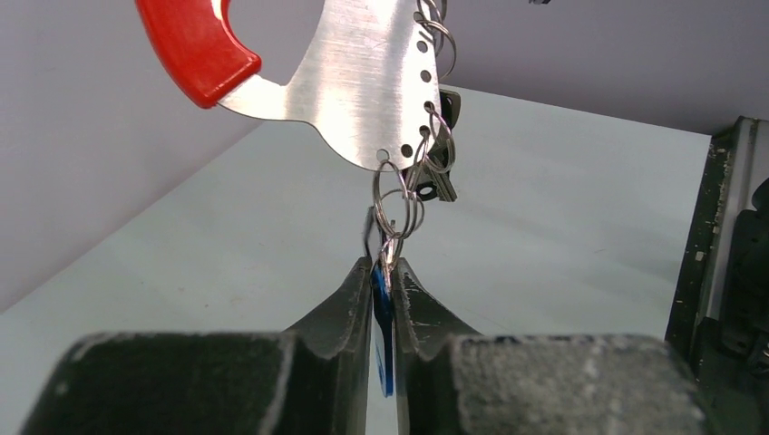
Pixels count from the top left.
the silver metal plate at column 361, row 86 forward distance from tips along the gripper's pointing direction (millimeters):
62
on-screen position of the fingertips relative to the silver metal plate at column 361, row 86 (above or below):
below
